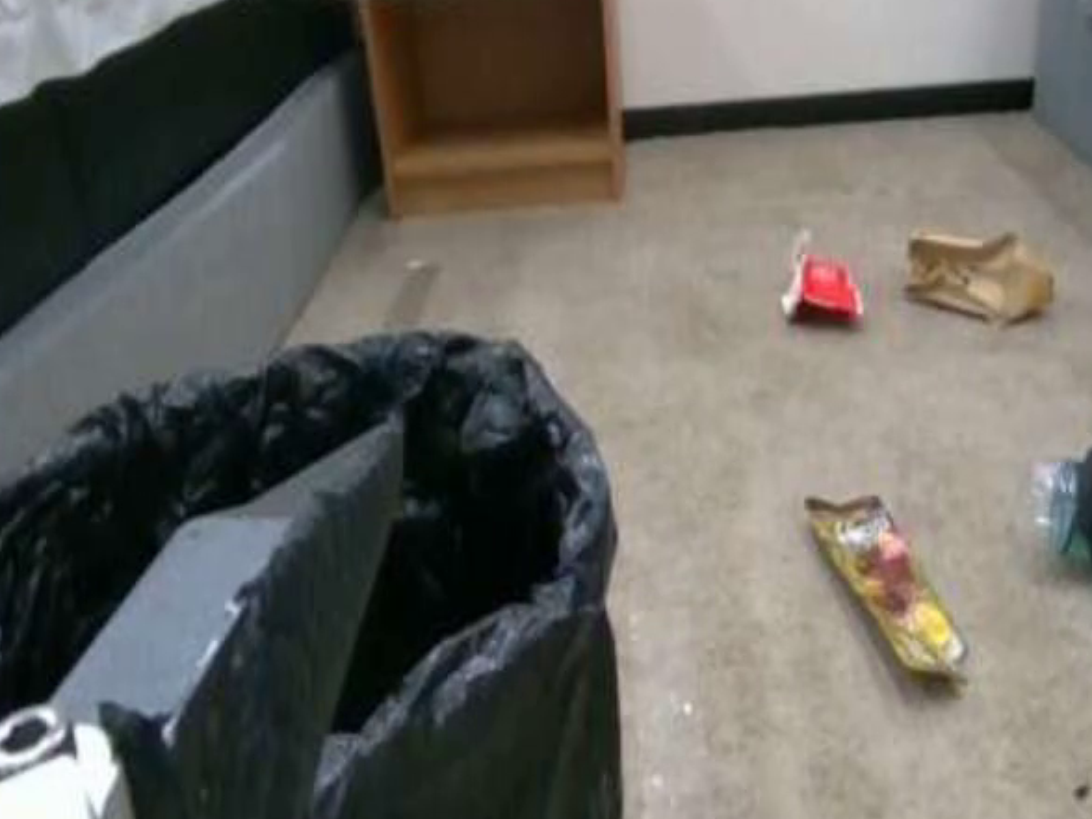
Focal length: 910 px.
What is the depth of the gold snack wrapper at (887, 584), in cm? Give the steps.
True size ≈ 18.4 cm
Endpoints: (837, 501), (947, 684)
Size in the image = √((947 − 837)² + (684 − 501)²) = 214 px
Distance = focal length × true size ÷ size in the image = 910 × 18.4 ÷ 214 = 78.2 cm
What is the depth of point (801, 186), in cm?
153.4
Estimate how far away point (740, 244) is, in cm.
134.7
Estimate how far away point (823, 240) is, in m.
1.338
